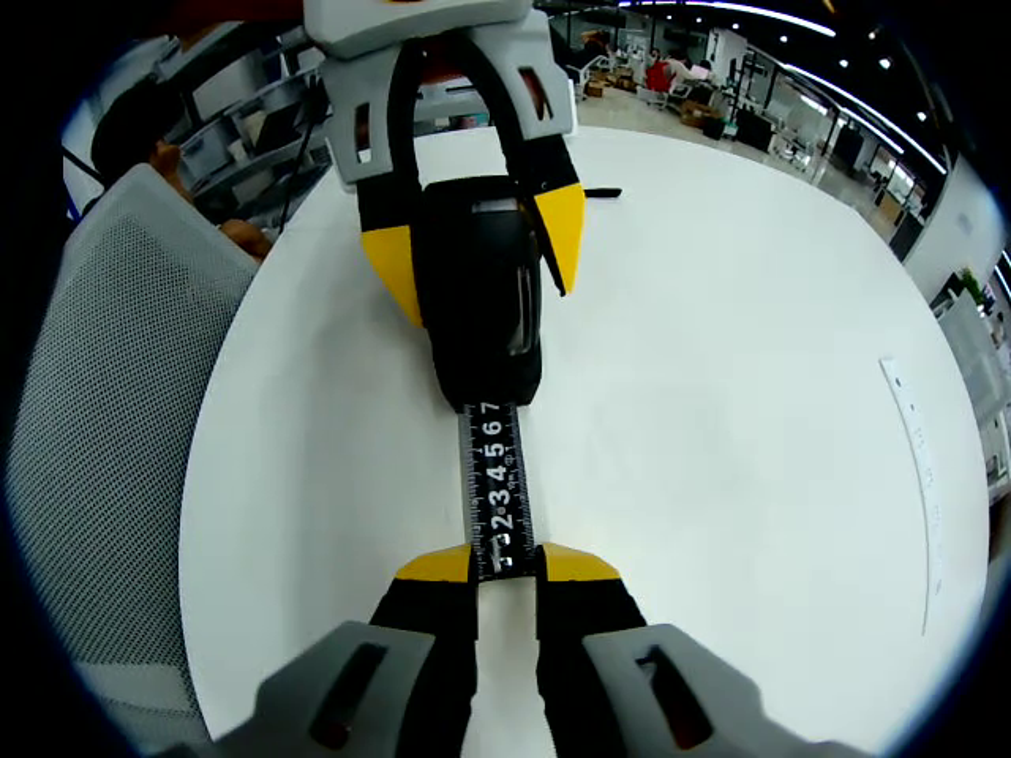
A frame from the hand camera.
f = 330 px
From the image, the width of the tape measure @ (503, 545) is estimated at 2 centimeters.
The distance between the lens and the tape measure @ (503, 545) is 11 centimeters.
